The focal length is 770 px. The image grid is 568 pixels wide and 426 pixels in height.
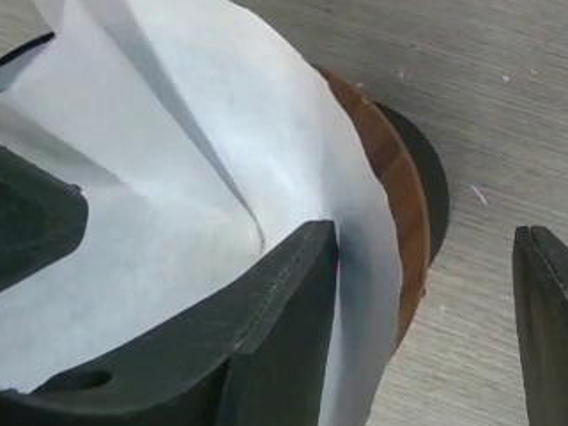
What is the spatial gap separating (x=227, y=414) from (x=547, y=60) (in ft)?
0.881

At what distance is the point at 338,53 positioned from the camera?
13.02 inches

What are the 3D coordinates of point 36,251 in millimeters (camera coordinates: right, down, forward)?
(-44, 7, 152)

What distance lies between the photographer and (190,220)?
164 millimetres

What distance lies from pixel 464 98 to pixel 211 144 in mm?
189

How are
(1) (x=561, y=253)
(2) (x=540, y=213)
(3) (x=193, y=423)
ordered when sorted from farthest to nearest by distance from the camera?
1. (2) (x=540, y=213)
2. (1) (x=561, y=253)
3. (3) (x=193, y=423)

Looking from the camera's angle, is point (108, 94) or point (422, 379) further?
point (422, 379)

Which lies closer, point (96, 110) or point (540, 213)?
point (96, 110)

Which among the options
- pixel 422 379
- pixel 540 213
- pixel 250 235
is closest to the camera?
pixel 250 235

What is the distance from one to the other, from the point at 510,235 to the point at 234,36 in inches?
8.27

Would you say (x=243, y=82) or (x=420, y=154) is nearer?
(x=243, y=82)

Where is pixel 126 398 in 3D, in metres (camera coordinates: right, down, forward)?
(-0.013, 0.016, 0.072)

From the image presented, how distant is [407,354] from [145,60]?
0.726 feet

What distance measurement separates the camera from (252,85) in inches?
5.64

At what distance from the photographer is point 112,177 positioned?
0.162m

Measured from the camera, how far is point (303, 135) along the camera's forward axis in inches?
5.66

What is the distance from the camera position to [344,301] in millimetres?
149

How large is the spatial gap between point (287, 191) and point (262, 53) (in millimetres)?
28

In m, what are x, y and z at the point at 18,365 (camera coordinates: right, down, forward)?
(-0.052, 0.030, 0.170)

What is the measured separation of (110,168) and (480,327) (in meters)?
0.209

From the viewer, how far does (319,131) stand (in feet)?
0.465

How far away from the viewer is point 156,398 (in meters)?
0.069

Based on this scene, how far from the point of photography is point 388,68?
0.325 m
